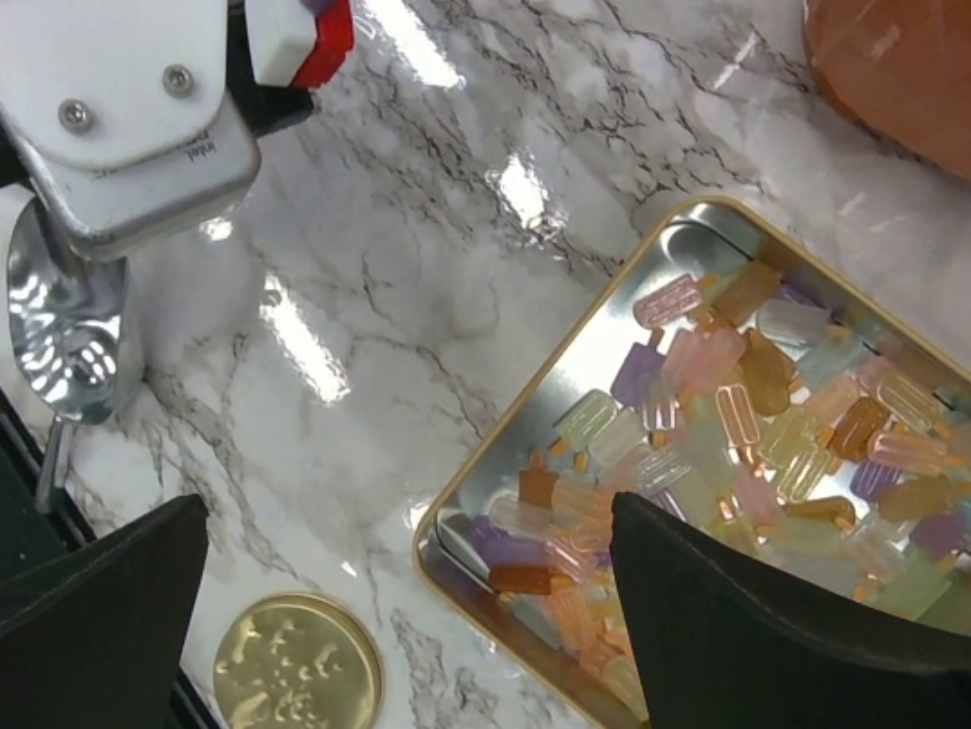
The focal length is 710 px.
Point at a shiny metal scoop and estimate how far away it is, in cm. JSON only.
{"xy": [76, 350], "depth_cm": 32.3}
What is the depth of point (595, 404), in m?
0.307
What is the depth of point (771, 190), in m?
0.294
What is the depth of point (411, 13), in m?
0.313
